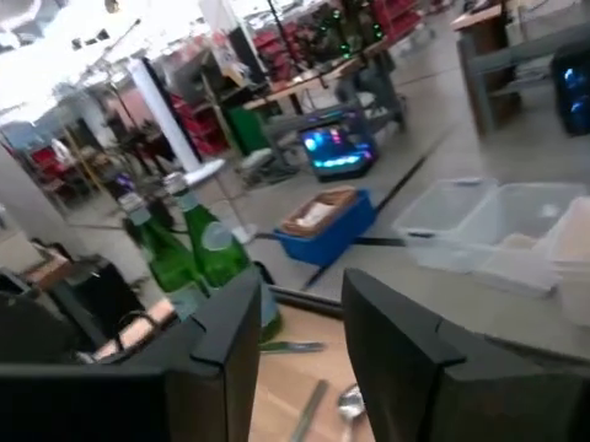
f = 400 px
how much to nudge the hand left or right for the spoon near (350,399)
Reply in plain English.
=> From here, 8.9 centimetres to the right.
What is the depth gap between the gripper fingertips and the spoon near (350,399), along the approach direction only? Reply in plain English.
=> It's 26.6 centimetres.
